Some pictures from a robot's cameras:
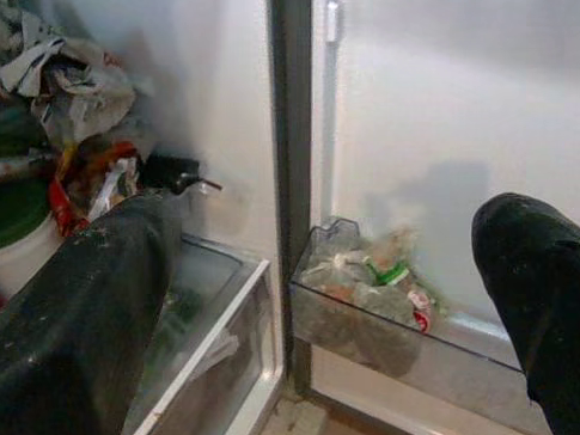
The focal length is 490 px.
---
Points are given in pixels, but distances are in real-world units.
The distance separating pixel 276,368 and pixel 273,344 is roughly 6.0 cm.
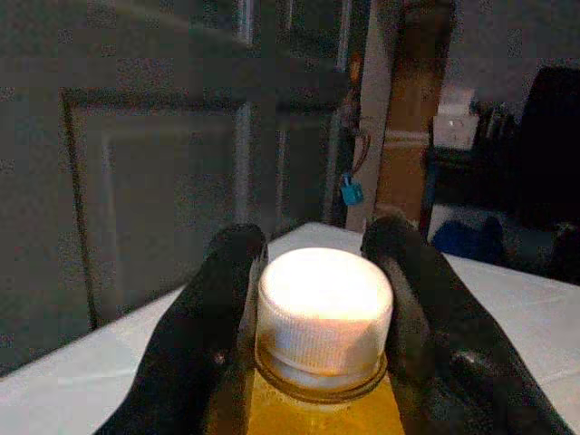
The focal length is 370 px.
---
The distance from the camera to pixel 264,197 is 62.4 cm.
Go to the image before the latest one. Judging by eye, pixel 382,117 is 46.8 cm from the camera.
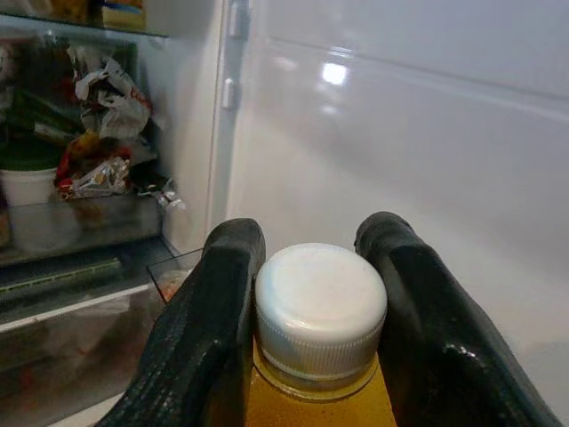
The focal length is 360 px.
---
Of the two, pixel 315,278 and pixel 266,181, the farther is pixel 266,181.
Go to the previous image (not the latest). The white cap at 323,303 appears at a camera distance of 6.8 cm.
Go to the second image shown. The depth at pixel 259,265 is 8.1 cm.
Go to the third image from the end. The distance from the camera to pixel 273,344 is 81.2 cm.
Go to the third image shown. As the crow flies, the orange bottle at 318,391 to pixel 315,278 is 2.2 cm.
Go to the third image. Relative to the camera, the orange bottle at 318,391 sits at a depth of 7.1 cm.
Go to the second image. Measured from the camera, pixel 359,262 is 8.1 cm away.
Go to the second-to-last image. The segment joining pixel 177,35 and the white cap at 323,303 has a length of 41.2 cm.
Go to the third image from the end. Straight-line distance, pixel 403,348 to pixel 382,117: 22.5 cm.
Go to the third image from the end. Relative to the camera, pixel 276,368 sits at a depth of 84.6 cm.
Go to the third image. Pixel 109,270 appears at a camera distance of 63.4 cm.
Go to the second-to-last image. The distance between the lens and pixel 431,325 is 6.0 cm.
